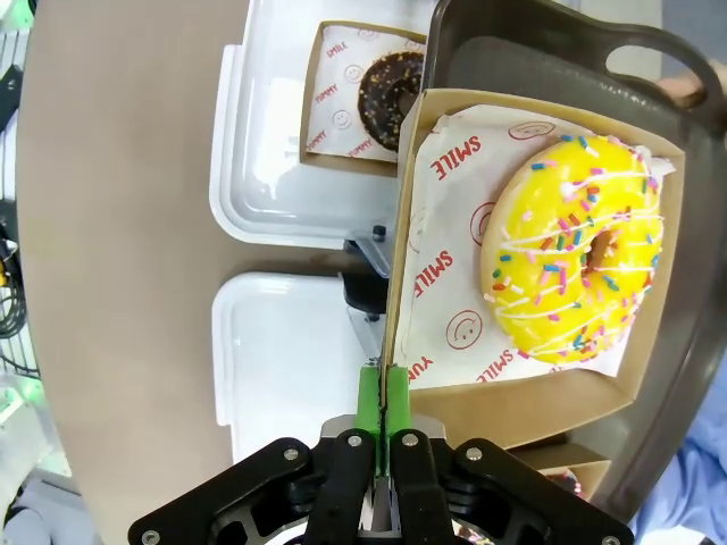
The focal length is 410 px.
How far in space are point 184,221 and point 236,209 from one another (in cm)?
6.4

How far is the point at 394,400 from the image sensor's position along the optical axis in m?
0.138

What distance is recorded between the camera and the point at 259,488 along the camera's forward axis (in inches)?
3.72

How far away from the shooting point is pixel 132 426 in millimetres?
450

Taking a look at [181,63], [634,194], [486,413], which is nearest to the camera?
[634,194]

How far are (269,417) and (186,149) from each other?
308mm

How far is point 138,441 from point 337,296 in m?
0.337

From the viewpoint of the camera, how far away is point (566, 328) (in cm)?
15.4

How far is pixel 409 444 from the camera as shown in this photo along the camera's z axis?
11.1cm

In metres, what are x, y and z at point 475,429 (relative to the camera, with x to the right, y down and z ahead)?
(0.053, 0.071, 0.187)

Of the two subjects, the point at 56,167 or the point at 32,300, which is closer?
the point at 56,167

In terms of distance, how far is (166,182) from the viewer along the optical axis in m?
0.365

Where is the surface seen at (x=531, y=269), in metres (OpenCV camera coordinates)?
(0.060, -0.005, 0.142)

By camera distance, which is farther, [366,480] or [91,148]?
[91,148]

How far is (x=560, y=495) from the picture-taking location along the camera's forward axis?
0.086 metres

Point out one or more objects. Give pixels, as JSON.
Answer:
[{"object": "yellow sprinkled donut", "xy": [579, 260]}, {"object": "cardboard boat", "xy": [511, 397]}]

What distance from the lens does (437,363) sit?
189mm
